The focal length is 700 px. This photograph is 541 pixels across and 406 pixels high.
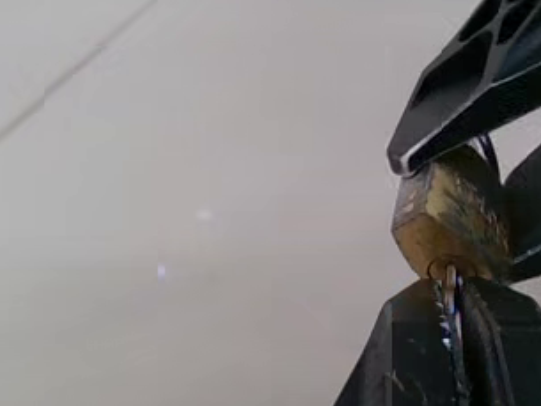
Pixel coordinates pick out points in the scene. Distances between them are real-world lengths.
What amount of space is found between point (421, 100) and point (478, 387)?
0.196ft

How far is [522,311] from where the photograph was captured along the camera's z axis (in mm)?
76

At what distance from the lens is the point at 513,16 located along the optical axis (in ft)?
0.345

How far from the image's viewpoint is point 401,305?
8.2 cm

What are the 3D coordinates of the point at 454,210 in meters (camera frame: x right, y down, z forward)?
(0.027, 0.001, 0.102)

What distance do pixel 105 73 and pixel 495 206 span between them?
272 mm

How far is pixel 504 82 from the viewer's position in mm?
98

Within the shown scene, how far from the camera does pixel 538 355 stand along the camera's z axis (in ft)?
0.222

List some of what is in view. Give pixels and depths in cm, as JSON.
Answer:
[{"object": "thin key", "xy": [447, 304], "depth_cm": 8.4}]

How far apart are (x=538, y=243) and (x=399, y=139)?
0.028m

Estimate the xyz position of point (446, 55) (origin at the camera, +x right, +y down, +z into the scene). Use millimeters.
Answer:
(29, -25, 115)

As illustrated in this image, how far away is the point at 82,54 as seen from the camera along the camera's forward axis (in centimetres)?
36.6

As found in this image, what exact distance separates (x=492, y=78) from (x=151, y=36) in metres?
0.310

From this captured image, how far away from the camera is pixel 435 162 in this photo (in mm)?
107

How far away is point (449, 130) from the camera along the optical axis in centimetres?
10.4
